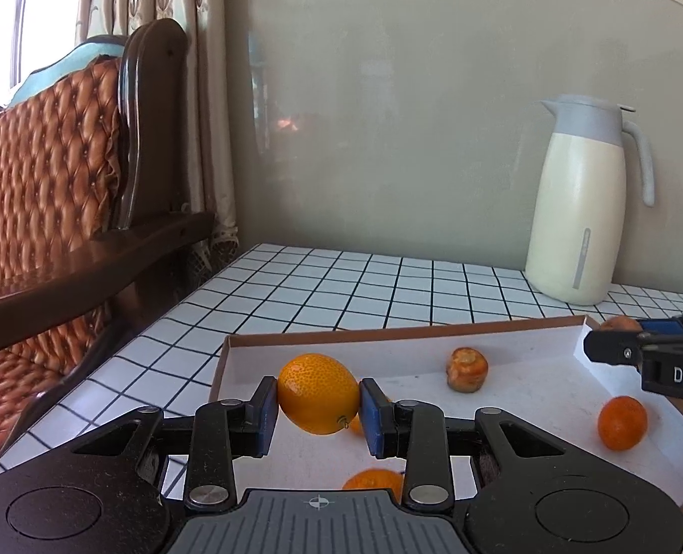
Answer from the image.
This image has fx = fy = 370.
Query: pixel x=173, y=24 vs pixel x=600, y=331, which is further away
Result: Pixel x=173, y=24.
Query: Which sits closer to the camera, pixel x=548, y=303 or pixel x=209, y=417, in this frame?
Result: Pixel x=209, y=417.
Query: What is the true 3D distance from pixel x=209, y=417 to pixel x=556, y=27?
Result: Around 0.674 metres.
